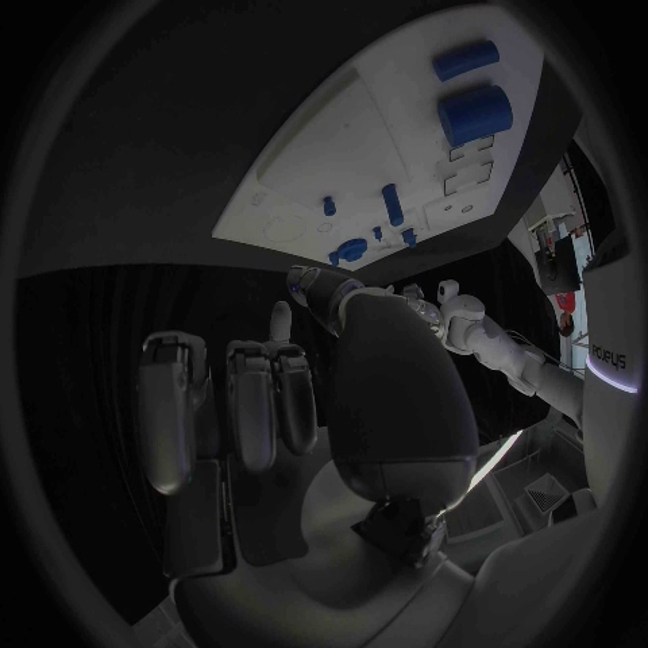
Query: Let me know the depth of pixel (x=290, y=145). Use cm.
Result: 10.9
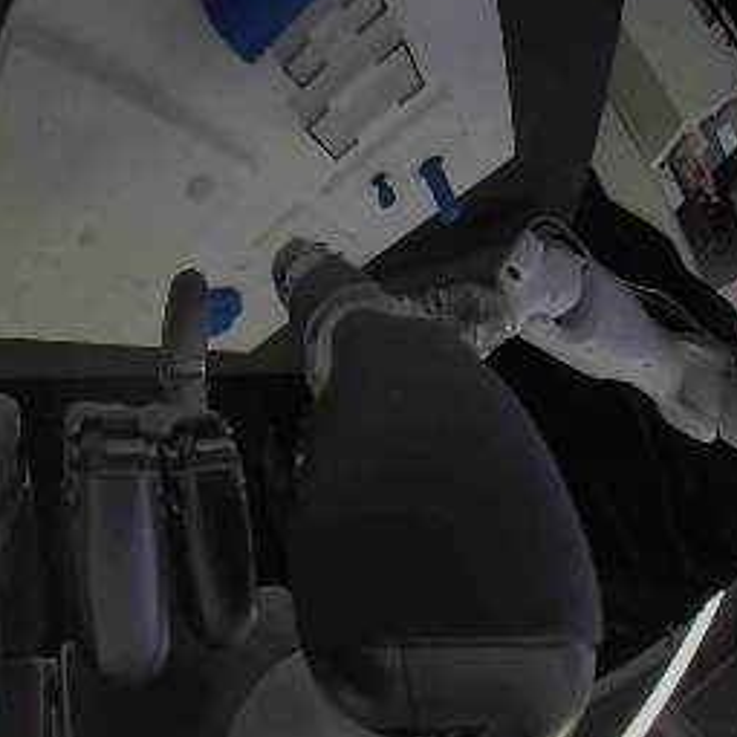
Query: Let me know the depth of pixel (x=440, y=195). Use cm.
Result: 30.7
